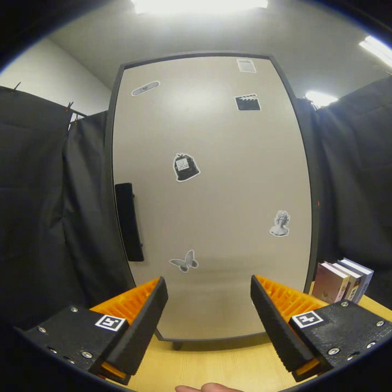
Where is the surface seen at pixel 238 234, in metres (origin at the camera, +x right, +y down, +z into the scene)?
(0.070, 0.073, 0.281)

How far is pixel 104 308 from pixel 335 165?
113.0cm

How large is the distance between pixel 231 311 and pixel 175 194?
290 millimetres

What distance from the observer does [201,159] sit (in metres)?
0.282

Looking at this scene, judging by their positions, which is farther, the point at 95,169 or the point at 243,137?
the point at 95,169

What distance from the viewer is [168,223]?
0.287 meters

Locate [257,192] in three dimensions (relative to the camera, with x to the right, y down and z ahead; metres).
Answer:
(0.099, -0.008, 0.276)

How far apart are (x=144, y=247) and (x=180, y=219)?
8.7 cm

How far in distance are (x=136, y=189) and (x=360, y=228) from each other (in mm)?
1015

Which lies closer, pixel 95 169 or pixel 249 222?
pixel 249 222

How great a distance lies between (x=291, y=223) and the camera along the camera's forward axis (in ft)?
0.896

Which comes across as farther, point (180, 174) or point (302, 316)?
point (180, 174)

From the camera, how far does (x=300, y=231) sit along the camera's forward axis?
0.893 feet

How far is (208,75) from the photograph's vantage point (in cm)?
27.7

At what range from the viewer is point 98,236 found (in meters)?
0.992

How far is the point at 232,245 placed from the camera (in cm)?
28.2

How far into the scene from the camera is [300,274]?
0.275 metres
